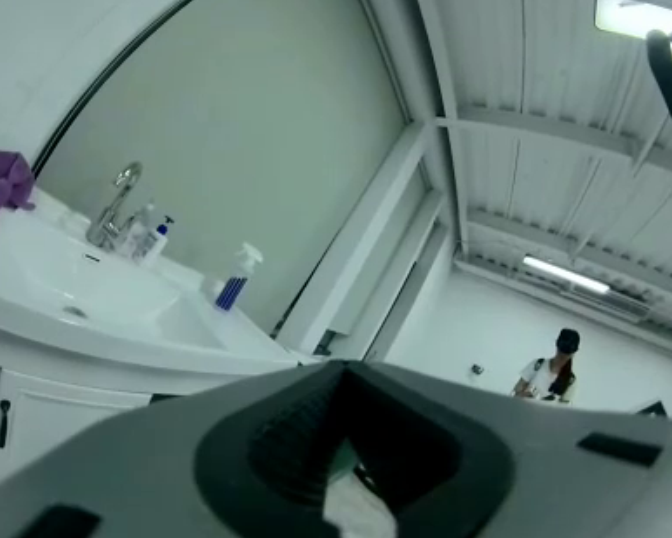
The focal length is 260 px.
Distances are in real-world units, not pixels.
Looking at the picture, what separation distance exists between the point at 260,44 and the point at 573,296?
4.94 meters

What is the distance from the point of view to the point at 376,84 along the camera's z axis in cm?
149.0

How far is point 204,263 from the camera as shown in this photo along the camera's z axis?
1157 mm

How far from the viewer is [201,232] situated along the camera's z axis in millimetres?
1079

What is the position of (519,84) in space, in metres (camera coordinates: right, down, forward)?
(1.325, -1.291, 1.359)

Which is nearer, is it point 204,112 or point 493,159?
point 204,112

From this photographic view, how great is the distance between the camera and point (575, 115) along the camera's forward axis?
129.1 cm

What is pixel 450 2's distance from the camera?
3.500ft

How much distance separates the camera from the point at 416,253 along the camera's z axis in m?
2.67

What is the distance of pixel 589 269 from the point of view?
2.69 metres

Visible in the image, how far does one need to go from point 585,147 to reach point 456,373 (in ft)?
12.23

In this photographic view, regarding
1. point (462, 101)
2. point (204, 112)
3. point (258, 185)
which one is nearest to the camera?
point (204, 112)

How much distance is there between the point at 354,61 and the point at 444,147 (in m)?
1.36

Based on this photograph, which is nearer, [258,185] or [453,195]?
[258,185]

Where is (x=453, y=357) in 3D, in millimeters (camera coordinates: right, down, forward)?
(1915, 1506, 4081)

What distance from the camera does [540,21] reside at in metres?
0.87

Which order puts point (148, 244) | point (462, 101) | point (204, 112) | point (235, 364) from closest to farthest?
point (235, 364)
point (148, 244)
point (204, 112)
point (462, 101)

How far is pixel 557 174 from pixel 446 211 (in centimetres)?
139.0

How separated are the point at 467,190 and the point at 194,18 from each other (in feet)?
10.38

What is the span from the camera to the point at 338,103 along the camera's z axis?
4.371ft

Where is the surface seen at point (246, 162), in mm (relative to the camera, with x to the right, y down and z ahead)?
(-410, -472, 1094)

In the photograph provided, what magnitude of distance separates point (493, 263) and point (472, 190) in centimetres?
186.8

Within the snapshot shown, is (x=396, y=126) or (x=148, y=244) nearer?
(x=148, y=244)
